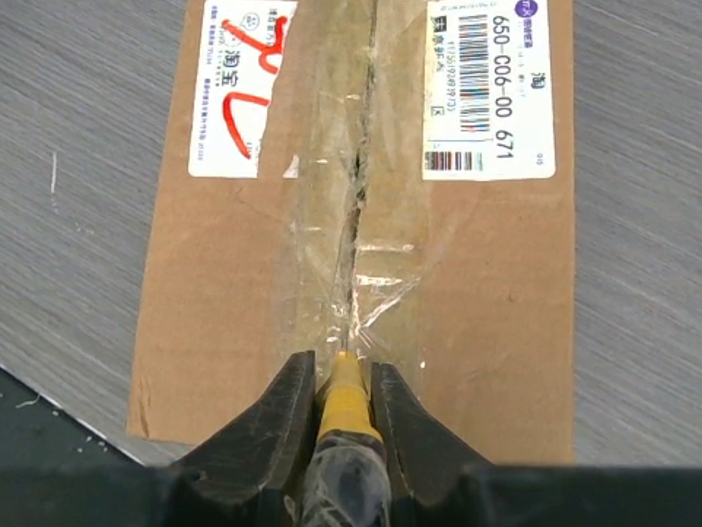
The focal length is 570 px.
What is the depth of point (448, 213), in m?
0.203
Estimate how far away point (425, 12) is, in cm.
22.2
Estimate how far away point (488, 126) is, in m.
0.204
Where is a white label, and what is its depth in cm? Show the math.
Position in the image: (489, 79)
Edges: (426, 88), (550, 83)
Size in pixels = sqrt((550 - 426)^2 + (88 - 83)^2) = 124 px
Actual size: about 4.5 cm
Depth = focal length * actual size / size in pixels = 570 * 4.5 / 124 = 20.7 cm
